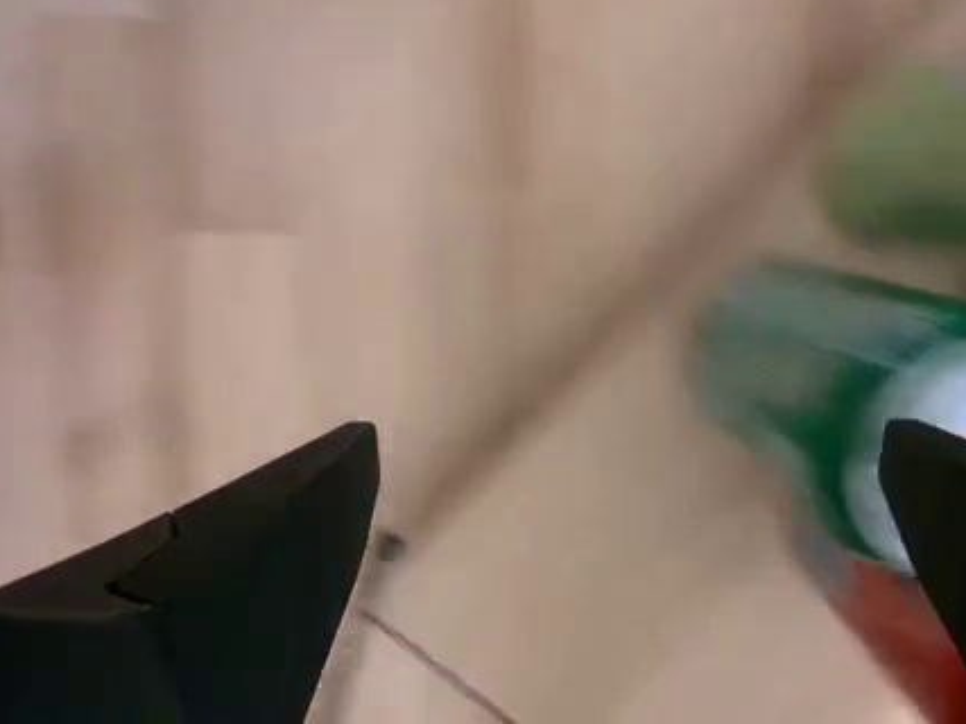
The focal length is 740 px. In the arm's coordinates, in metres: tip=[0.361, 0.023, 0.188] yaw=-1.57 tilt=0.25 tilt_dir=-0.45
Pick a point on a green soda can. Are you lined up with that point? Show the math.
Green soda can: at (838, 351)
Where the gripper would land: (543, 302)
Gap right in the picture ≈ 0.058 m
Gap up in the picture ≈ 0.004 m
Picture right, in the arm's axes = (cos(yaw), sin(yaw)) = (cos(-1.57), sin(-1.57)) = (0.001, -1.000)
Picture up, in the arm's axes = (-sin(yaw), cos(yaw)) = (1.000, 0.001)
Move = gap right × picture right + gap up × picture up = 0.058 × (0.001, -1.000) + 0.004 × (1.000, 0.001) = (0.004, -0.058) m
Goal = tip + move = (0.361, 0.023) + (0.004, -0.058) = (0.365, -0.035) m
Distance to move = √(0.004² + (-0.058)²) = 0.058 m
Lined up (within 0.02 m)? 0.058 ≥ 0.02, so no
